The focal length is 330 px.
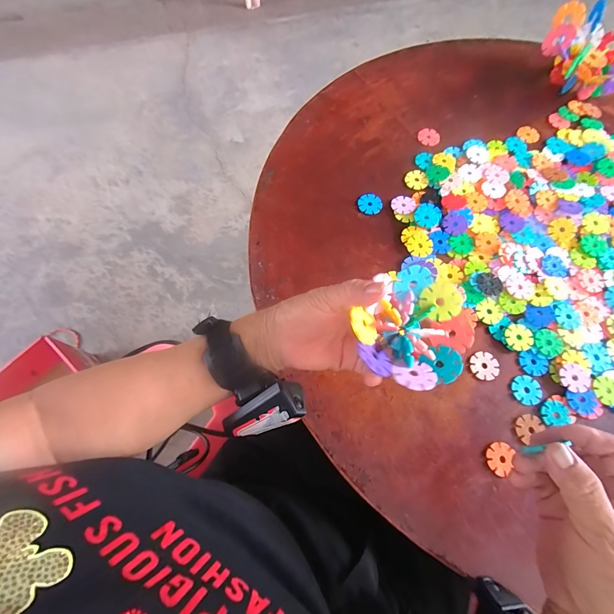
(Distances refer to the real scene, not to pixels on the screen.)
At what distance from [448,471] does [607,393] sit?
19.8 cm

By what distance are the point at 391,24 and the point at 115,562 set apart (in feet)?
5.89

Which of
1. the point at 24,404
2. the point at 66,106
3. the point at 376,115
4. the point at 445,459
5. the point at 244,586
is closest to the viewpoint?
the point at 244,586

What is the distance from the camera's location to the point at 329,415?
1.146 feet

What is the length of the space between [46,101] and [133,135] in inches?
13.14

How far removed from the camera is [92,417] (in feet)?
0.82

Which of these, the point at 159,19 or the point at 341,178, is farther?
the point at 159,19

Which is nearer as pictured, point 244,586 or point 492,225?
point 244,586

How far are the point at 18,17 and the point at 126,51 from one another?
431 mm

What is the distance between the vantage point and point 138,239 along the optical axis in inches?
40.12

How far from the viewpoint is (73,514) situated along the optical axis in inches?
7.24

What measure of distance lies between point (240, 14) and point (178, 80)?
0.43m

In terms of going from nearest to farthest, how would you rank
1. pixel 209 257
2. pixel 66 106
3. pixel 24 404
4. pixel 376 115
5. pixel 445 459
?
pixel 24 404, pixel 445 459, pixel 376 115, pixel 209 257, pixel 66 106

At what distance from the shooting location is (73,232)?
1004 mm

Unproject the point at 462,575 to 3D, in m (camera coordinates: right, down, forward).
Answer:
(0.142, 0.246, 0.301)

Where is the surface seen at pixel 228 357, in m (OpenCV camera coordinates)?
(-0.064, 0.041, 0.268)

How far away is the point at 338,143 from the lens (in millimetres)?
480

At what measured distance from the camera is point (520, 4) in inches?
53.88

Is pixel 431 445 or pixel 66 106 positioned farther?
pixel 66 106

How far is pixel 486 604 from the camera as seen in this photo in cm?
26.1

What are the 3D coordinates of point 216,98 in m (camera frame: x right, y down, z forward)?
(-0.335, -0.770, 1.217)

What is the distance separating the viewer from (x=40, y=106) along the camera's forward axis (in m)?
1.17

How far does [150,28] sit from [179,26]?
4.42 inches
